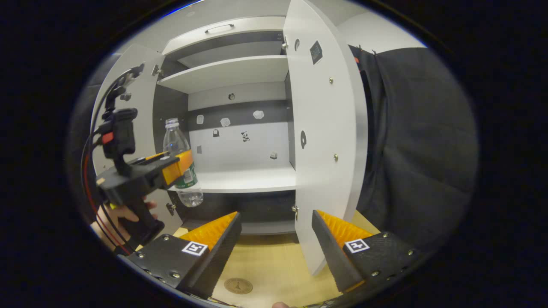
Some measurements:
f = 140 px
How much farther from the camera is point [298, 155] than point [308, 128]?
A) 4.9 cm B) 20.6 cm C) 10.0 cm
C)
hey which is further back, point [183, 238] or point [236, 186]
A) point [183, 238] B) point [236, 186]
B)
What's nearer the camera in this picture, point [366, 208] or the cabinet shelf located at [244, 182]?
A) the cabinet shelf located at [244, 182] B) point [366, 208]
A)
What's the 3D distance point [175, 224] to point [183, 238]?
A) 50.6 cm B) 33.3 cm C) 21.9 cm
A)
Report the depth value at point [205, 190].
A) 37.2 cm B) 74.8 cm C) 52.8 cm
A)
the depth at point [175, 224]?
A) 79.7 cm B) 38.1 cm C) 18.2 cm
B)
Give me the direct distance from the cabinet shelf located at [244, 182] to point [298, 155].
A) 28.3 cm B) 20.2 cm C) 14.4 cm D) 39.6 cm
B)
